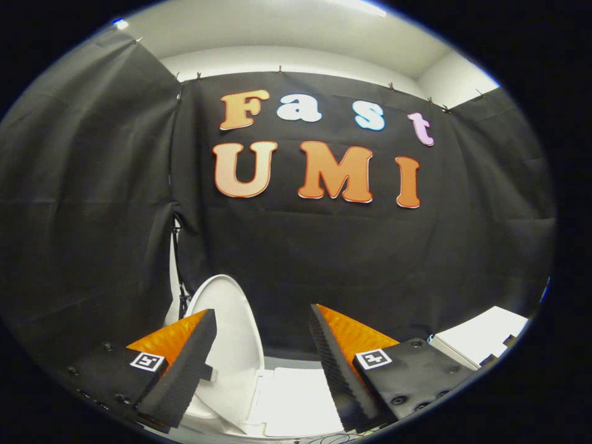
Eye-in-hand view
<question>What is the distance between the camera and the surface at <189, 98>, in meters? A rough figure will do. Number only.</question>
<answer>0.97</answer>
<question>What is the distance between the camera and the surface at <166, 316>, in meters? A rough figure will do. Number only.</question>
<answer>1.00</answer>
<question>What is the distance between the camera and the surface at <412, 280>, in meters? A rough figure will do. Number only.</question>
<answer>1.06</answer>
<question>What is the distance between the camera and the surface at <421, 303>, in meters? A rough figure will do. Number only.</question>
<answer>1.07</answer>
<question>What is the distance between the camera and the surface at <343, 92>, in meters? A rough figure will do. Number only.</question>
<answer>1.07</answer>
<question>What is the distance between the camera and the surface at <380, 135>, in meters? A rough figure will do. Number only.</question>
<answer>1.06</answer>
